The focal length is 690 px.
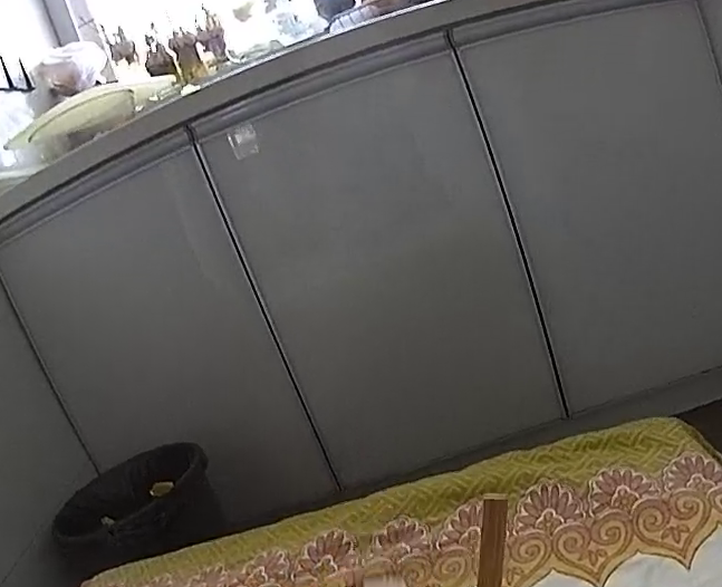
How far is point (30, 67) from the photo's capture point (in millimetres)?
1436

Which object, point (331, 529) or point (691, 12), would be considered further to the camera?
point (691, 12)

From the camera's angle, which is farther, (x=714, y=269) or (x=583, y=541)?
(x=714, y=269)

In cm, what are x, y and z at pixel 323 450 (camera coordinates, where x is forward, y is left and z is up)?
(112.4, 6.4, -25.9)

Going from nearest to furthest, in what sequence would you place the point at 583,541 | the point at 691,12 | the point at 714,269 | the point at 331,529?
the point at 583,541
the point at 331,529
the point at 691,12
the point at 714,269

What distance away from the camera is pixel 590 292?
1.057m

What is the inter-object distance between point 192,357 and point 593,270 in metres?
0.651

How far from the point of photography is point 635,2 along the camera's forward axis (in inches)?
37.20

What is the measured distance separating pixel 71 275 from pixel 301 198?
1.290ft

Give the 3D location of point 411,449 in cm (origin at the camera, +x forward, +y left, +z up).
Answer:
(112.2, -8.3, -25.8)

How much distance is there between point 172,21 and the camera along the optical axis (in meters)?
1.555

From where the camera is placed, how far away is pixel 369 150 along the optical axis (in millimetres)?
1013

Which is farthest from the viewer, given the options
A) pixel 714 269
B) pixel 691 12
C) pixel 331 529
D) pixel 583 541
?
pixel 714 269

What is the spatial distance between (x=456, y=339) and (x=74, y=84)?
110.6 cm

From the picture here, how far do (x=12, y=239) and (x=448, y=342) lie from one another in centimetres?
73.6

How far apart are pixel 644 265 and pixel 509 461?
606 millimetres

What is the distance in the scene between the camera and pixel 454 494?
558 mm

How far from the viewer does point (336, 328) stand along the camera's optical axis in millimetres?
1075

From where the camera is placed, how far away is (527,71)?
0.980 metres

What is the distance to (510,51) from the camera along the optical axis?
974 mm

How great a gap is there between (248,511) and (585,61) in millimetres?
929

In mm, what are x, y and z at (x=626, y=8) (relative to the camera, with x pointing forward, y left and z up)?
(949, -393, 462)
